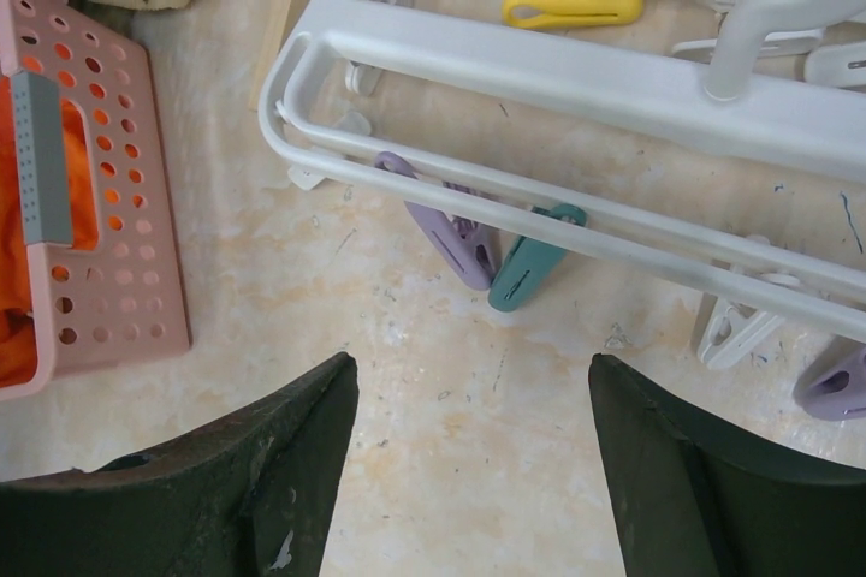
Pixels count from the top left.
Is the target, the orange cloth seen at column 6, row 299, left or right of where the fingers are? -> Left.
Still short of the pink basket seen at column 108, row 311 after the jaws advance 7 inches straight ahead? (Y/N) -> N.
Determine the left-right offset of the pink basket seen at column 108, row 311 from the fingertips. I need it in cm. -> Left by 18.6 centimetres.
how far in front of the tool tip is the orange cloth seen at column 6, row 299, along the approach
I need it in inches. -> Roughly 4.9 inches.
